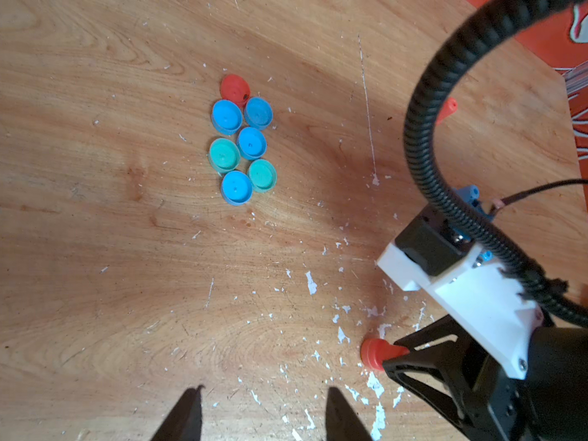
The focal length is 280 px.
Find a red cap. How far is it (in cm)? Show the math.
Location: (233, 86)
Edges: (221, 82), (249, 97)
Apparent span = sqrt((249 - 221)^2 + (97 - 82)^2) = 32 px
Real span: about 2.8 cm
Depth = focal length * real span / apparent span = 280 * 2.8 / 32 = 24.5 cm
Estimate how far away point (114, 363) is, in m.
0.184
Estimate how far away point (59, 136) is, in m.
0.193
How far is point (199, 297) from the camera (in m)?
0.213
